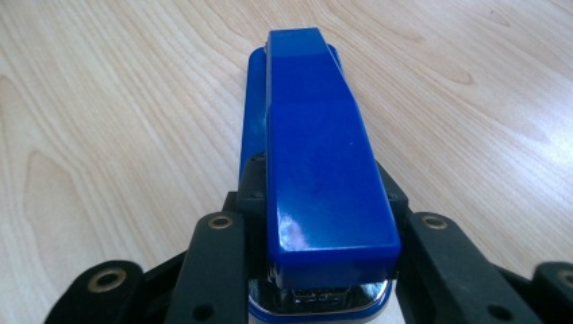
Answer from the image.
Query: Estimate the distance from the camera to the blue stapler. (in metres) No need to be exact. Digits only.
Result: 0.08
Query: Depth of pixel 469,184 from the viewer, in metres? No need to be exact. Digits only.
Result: 0.15
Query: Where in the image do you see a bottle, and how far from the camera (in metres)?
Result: not in the image
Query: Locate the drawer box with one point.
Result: drawer box not visible
